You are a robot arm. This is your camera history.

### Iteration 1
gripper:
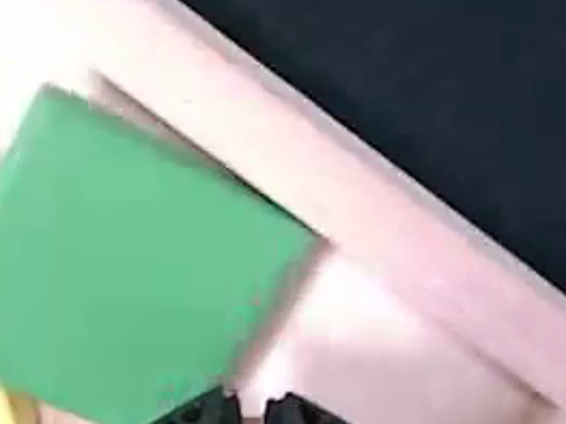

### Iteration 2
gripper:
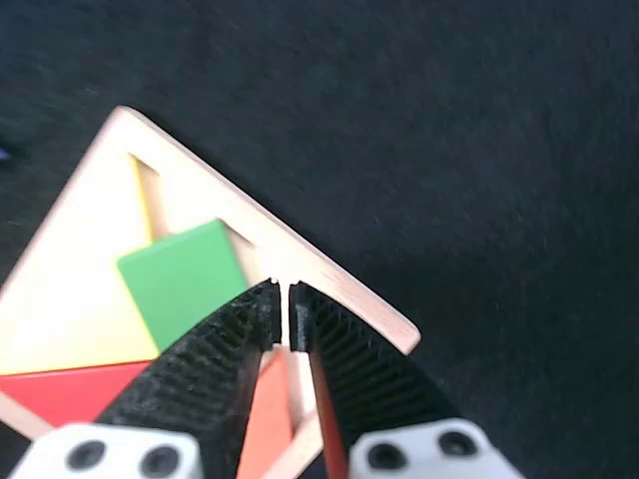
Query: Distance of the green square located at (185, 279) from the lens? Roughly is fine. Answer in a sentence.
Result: From where the picture was taken, the green square located at (185, 279) is about 6 inches away.
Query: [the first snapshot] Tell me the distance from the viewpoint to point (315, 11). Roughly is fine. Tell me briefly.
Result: In camera coordinates, point (315, 11) has a depth of 5 inches.
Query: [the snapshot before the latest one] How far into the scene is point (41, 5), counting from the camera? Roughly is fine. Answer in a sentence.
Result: The estimated depth of point (41, 5) from the camera is 5 inches.
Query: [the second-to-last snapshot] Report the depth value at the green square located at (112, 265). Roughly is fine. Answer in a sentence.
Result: The picture puts the green square located at (112, 265) at a depth of 5 inches.
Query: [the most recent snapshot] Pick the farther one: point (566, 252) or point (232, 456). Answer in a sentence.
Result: Of point (566, 252) and point (232, 456), the more remote from the camera is point (566, 252).
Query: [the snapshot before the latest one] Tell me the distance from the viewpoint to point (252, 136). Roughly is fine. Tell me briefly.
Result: Point (252, 136) is at a depth of 5 inches.
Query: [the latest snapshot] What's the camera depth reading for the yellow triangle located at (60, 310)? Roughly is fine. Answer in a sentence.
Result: The distance from the camera to the yellow triangle located at (60, 310) comes out to 6 inches.
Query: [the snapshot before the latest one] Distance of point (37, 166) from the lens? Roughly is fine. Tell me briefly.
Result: The camera is separated from point (37, 166) by 5 inches.
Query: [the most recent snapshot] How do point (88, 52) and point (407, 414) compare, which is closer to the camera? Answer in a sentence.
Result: Of point (407, 414) and point (88, 52), the one nearer the lens is point (407, 414).
